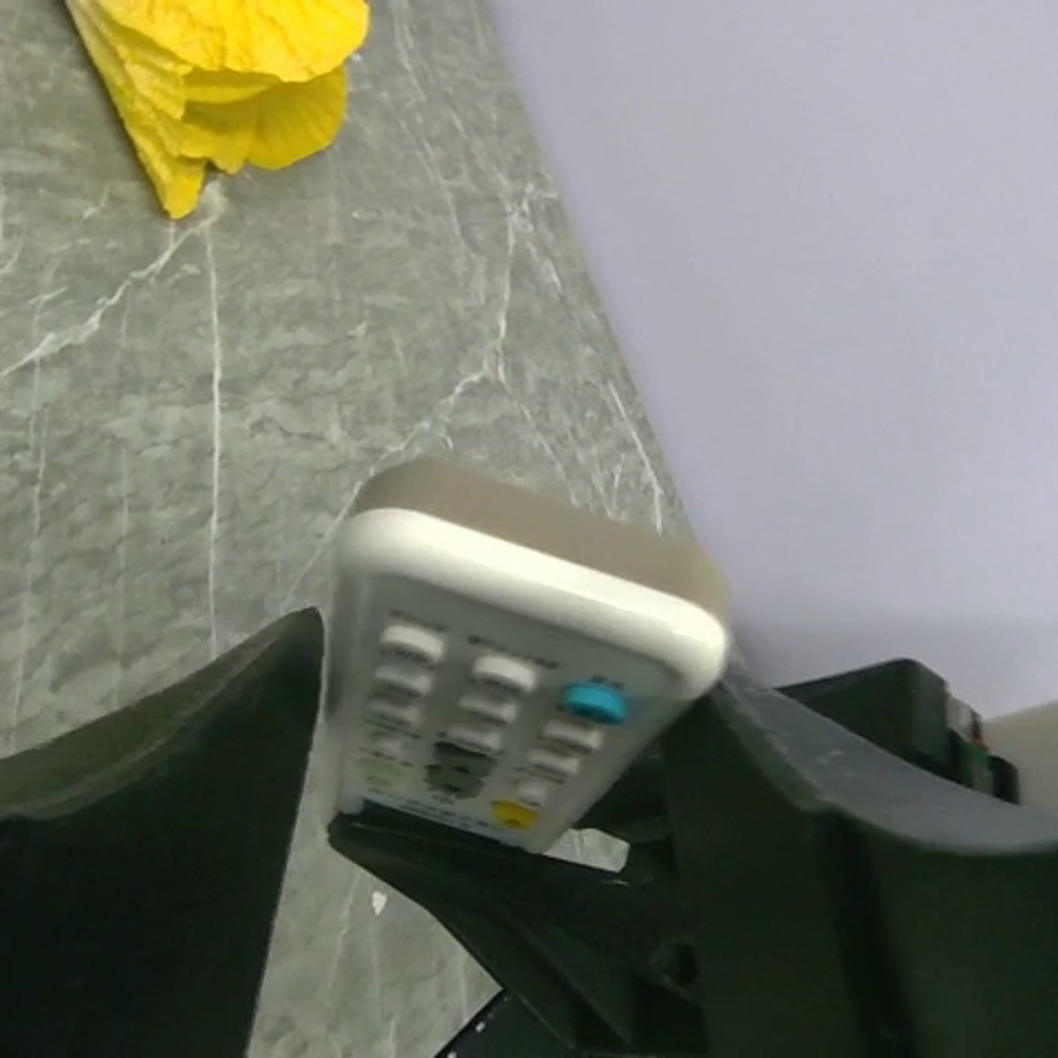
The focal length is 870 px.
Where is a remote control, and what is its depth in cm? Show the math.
Location: (521, 638)
Edges: (330, 624), (693, 699)
Size in the image = √((693 - 330)² + (699 - 624)²) = 371 px
True size ≈ 4.8 cm
Distance from the camera = focal length × true size / size in the image = 870 × 4.8 / 371 = 11.3 cm
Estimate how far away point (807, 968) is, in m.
0.079
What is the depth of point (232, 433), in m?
0.411
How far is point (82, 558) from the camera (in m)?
0.338
